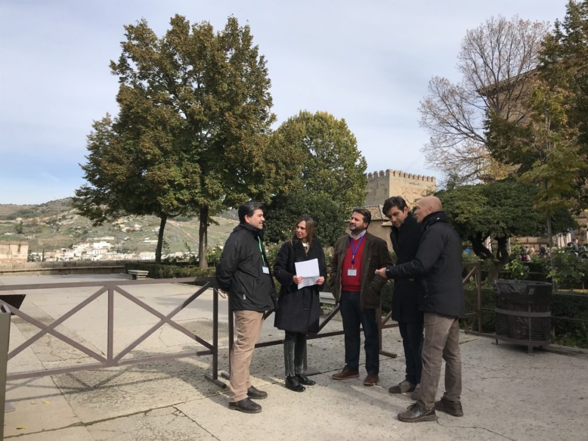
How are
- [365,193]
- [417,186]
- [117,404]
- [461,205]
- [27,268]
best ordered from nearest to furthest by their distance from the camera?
[117,404]
[461,205]
[27,268]
[365,193]
[417,186]

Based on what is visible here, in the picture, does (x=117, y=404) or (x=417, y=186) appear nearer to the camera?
(x=117, y=404)

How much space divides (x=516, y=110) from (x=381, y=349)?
73.0ft

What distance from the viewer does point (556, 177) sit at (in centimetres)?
703

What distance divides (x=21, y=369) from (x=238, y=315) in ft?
10.9

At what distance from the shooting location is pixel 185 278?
14.1 ft

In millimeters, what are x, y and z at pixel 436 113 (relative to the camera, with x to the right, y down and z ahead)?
(8690, -6531, 26000)

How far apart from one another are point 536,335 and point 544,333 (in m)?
0.12

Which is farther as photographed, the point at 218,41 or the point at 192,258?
the point at 192,258

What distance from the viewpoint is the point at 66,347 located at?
21.8 ft

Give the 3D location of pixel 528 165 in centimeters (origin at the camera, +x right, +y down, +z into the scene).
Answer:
(605, -142, 1101)

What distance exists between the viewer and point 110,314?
169 inches

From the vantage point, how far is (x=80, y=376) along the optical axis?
5008 millimetres

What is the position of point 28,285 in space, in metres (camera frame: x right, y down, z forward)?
(-2.28, 0.56, 3.67)

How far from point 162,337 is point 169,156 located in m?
13.9

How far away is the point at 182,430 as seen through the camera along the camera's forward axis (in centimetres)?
343

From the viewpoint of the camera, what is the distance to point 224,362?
5.54 meters

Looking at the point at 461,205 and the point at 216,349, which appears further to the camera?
the point at 461,205

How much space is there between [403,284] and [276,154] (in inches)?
699

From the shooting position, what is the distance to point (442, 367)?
5258mm

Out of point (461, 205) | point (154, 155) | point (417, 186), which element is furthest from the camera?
point (417, 186)

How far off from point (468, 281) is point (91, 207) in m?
22.0

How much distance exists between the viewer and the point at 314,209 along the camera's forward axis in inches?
1105
